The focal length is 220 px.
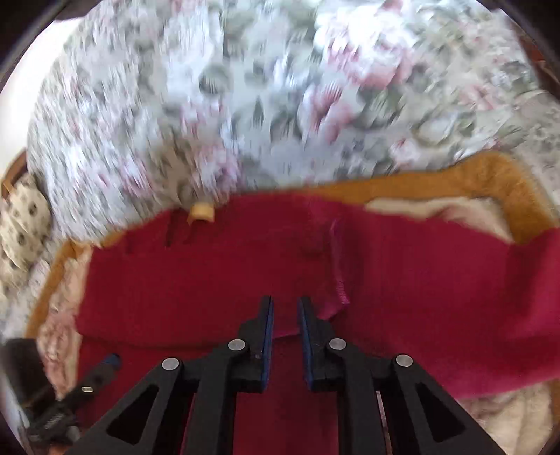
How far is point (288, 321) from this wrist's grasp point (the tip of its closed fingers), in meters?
0.02

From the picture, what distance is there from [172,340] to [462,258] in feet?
0.81

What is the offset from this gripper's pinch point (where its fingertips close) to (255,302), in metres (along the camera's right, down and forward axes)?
(-0.022, 0.006, 0.035)

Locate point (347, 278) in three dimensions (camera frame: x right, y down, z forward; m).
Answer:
(0.046, 0.022, 0.148)

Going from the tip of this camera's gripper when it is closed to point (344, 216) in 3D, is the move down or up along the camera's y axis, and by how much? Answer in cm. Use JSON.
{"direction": "up", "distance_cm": 6.4}

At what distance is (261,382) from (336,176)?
225 mm

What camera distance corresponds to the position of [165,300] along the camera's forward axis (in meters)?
0.20

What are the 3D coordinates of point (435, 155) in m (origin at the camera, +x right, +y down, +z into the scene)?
(0.175, -0.106, 0.184)

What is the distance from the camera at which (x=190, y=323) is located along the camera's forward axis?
0.17m

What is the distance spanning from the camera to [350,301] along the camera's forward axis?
0.14m

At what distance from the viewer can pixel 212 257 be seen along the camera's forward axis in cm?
21.5

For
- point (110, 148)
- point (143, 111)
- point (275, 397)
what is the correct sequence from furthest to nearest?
point (110, 148) > point (143, 111) > point (275, 397)

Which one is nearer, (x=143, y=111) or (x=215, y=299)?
(x=215, y=299)

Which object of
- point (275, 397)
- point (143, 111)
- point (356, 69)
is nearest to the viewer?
point (275, 397)

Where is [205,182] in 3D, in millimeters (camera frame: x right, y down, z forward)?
(-100, -86, 265)

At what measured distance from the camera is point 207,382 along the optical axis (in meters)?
0.06

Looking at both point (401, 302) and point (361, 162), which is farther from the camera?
point (361, 162)

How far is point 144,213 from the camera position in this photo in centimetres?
31.8

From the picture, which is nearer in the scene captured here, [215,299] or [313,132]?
[215,299]

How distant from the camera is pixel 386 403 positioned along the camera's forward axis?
0.06 metres

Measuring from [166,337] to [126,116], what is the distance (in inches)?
12.87

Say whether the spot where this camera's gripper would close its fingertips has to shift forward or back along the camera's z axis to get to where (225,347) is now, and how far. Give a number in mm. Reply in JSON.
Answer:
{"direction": "back", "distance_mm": 55}

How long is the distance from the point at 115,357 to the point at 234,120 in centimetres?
30.2

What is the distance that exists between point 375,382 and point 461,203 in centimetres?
20.1

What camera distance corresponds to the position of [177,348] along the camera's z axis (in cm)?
15.9

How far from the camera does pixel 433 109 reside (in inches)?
6.00

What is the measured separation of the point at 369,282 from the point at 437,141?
0.19m
